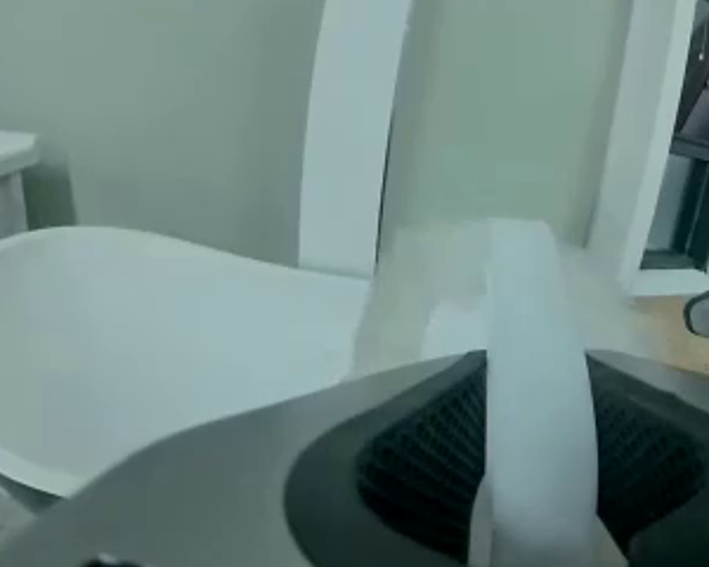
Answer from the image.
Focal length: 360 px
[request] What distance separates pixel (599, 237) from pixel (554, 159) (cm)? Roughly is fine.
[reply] Just about 34 cm.
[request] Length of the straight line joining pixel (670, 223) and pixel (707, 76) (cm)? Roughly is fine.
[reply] It comes to 79 cm.
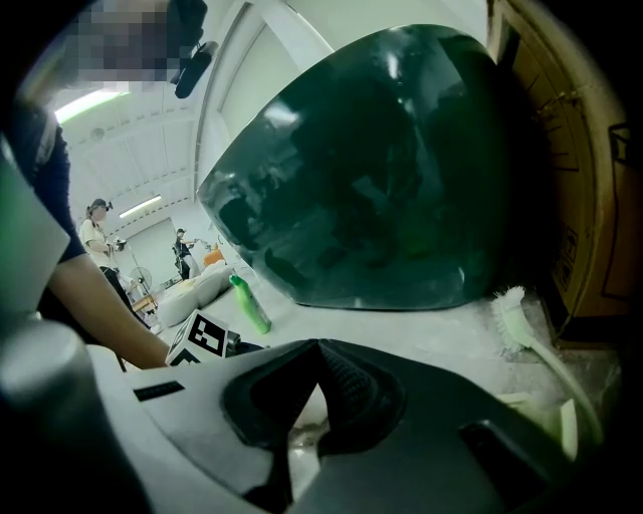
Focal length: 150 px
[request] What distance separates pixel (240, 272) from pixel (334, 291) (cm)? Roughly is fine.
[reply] Just about 155 cm.
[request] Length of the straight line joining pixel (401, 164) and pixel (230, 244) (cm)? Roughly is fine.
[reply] It comes to 61 cm.
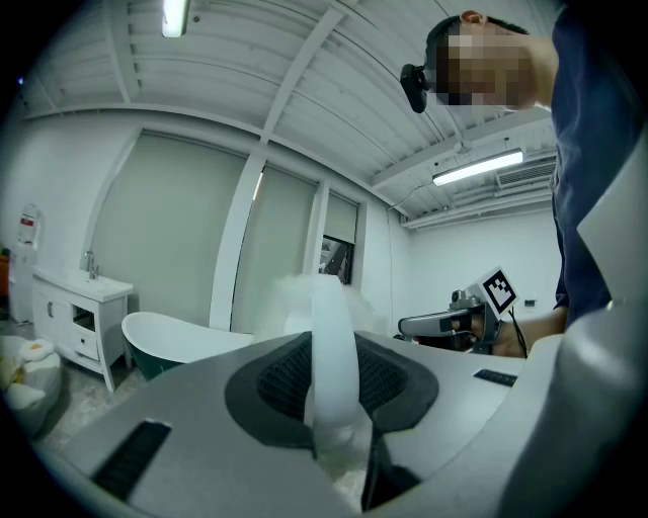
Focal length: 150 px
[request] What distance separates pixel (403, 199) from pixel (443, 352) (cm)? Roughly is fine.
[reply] Just about 307 cm.
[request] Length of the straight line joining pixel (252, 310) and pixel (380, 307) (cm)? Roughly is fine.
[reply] It comes to 191 cm.
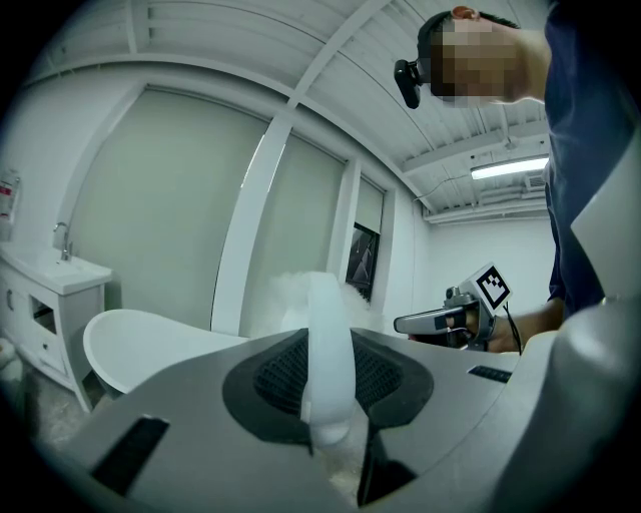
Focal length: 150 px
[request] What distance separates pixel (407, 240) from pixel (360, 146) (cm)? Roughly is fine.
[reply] Just about 150 cm.
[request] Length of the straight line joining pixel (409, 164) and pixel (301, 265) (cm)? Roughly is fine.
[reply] It comes to 194 cm.
